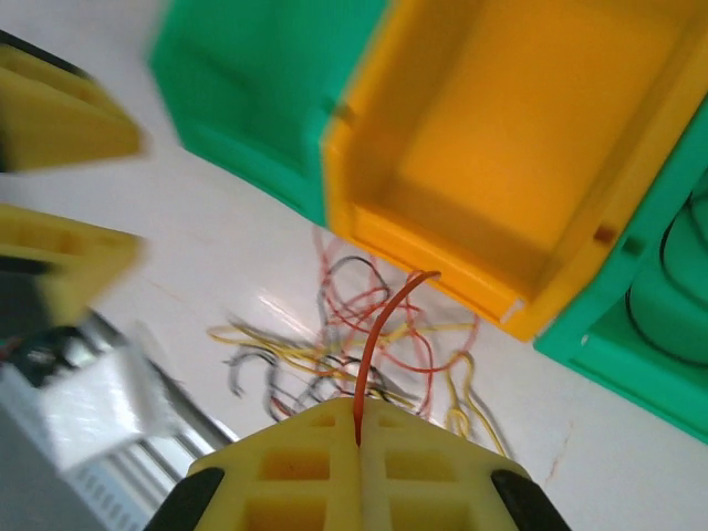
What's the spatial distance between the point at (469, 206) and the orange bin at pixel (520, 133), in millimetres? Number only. 47
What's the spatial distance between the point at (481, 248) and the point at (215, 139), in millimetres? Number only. 167
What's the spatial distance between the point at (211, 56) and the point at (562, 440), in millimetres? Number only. 296
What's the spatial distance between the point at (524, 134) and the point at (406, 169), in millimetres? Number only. 67
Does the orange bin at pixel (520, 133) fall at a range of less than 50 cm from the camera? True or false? true
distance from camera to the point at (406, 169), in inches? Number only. 10.1
